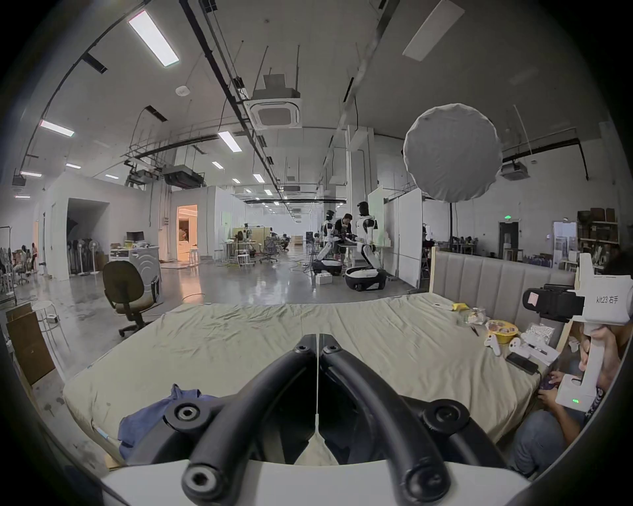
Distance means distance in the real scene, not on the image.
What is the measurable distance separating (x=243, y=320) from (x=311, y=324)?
0.390 meters

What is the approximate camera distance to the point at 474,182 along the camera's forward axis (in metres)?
1.085

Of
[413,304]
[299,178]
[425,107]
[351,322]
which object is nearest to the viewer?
[351,322]

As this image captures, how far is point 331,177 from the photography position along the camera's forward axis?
25.252ft

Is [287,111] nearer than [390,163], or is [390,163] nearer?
[287,111]

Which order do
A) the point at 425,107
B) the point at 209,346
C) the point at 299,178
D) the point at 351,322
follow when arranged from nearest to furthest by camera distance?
the point at 209,346 → the point at 351,322 → the point at 425,107 → the point at 299,178

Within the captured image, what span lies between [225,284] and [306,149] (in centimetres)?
657.4

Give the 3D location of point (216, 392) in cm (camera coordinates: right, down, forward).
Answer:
(-31.0, 42.8, 41.9)

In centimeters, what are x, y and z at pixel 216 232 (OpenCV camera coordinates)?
(-383.3, -80.6, 650.3)

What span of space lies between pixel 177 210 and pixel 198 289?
493.6 cm

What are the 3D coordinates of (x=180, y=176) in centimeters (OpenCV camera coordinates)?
(-494.4, -279.4, 525.9)

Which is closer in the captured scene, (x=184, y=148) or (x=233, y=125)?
(x=233, y=125)

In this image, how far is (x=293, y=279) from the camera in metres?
4.245

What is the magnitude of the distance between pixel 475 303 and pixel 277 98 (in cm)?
373.8

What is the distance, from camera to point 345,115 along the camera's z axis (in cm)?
418.1

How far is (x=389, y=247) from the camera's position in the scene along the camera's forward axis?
4091mm

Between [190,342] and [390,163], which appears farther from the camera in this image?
[390,163]

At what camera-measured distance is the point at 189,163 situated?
5.665 metres

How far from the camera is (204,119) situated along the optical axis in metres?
4.522

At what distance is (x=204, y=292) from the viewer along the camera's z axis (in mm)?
3092

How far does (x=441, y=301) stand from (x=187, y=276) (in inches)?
206.66

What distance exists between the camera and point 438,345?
652 mm

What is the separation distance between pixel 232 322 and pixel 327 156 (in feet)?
25.745
